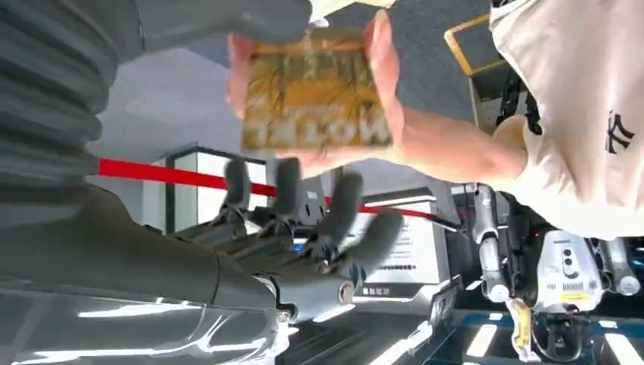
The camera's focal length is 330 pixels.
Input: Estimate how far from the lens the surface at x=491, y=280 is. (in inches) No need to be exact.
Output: 63 inches.
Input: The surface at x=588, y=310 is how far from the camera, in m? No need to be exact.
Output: 1.51 meters.
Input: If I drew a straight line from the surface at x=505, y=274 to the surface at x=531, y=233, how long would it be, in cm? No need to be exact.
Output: 23 centimeters.
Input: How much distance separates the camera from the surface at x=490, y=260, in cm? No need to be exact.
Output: 161 centimeters.
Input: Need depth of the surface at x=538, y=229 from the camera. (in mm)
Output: 1556 millimeters.
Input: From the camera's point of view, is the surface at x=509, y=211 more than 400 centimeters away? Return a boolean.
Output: False
